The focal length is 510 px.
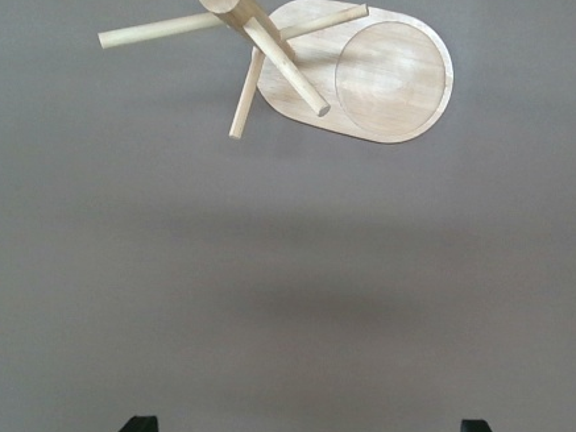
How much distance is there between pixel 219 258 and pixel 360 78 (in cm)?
25.9

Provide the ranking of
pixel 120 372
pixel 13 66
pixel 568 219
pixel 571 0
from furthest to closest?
pixel 120 372 > pixel 13 66 > pixel 568 219 > pixel 571 0

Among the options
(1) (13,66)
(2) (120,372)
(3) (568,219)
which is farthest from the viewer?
(2) (120,372)

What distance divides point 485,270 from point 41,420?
587 mm

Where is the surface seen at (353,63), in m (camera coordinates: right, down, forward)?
(0.070, -0.160, 0.538)

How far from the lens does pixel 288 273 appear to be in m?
0.602

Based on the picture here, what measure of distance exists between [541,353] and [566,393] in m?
0.065

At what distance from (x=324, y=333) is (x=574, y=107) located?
38.3cm

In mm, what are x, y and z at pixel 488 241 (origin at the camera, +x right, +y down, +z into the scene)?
(231, 29, 568)

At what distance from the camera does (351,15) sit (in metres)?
0.409

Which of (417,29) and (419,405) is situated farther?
(419,405)

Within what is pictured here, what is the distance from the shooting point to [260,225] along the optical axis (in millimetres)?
594

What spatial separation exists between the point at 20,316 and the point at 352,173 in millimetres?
437

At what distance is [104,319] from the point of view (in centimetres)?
63.8

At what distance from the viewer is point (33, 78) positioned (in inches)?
23.20

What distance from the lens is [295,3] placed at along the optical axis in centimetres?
53.8

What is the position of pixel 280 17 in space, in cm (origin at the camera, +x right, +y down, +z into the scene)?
(-0.7, -20.6, 54.1)

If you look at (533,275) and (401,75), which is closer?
(401,75)

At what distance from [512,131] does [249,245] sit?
32.2 cm

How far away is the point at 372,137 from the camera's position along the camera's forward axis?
553 mm

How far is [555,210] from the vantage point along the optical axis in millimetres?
552

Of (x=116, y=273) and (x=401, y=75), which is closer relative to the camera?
(x=401, y=75)

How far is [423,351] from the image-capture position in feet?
1.977
